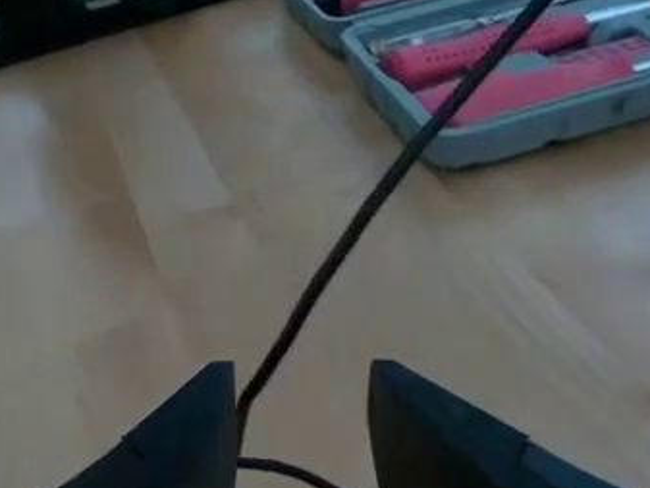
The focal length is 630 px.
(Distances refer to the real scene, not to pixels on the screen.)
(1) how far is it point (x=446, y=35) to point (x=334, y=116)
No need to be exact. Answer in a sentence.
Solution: The real-world distance between point (x=446, y=35) and point (x=334, y=116) is approximately 7 cm.
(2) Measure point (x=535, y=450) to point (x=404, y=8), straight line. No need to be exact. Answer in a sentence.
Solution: The direct distance between point (x=535, y=450) and point (x=404, y=8) works out to 33 cm.
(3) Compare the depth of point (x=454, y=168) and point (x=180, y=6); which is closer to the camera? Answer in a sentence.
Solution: Comparing point (x=454, y=168) and point (x=180, y=6), the smaller distance from the camera belongs to point (x=454, y=168).
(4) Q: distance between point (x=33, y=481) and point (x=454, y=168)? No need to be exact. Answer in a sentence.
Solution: The segment joining point (x=33, y=481) and point (x=454, y=168) has a length of 22 cm.
